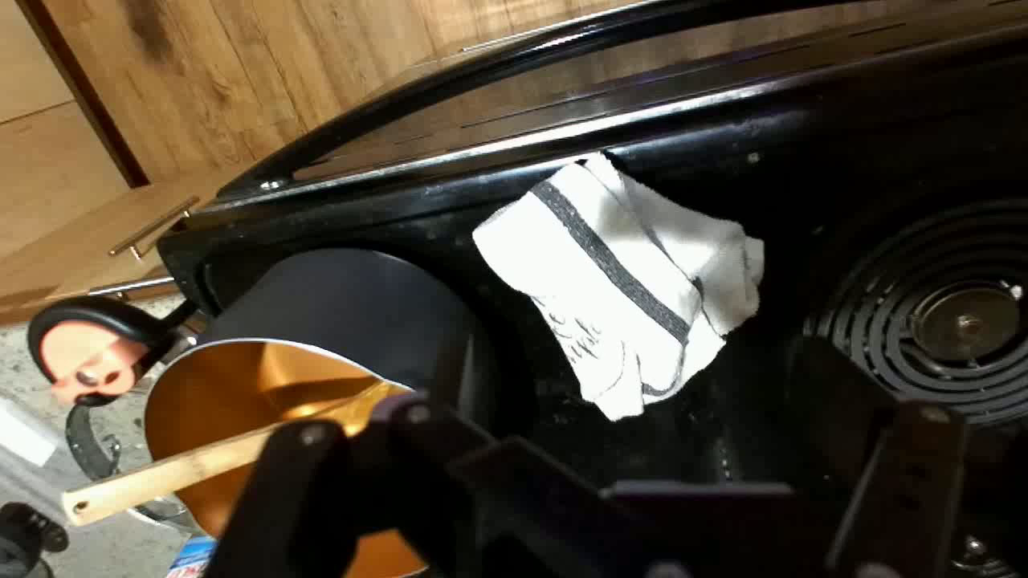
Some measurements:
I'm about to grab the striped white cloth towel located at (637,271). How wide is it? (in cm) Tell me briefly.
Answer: Width-wise, the striped white cloth towel located at (637,271) comes in at 13.0 centimeters.
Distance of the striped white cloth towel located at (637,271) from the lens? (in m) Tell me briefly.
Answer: The depth of the striped white cloth towel located at (637,271) is 0.363 meters.
